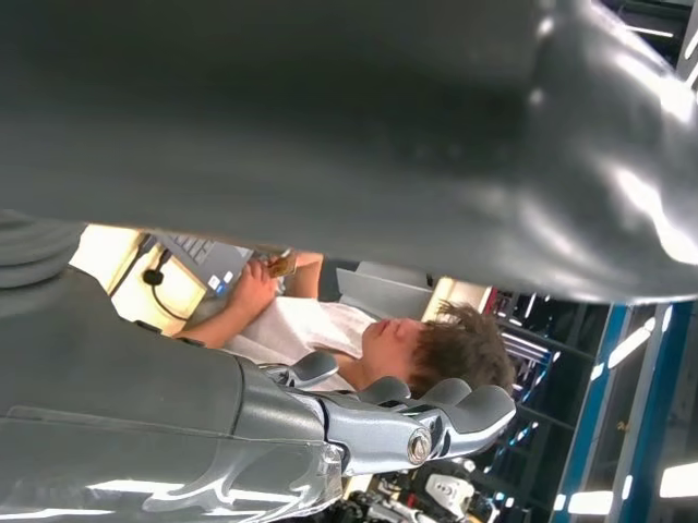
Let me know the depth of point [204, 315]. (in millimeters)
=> 710 mm
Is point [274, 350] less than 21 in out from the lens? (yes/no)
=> no
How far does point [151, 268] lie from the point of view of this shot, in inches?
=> 22.4 in
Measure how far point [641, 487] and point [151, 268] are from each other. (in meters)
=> 3.609 m
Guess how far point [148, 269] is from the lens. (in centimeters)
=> 56.3 cm
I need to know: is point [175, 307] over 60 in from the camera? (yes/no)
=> no
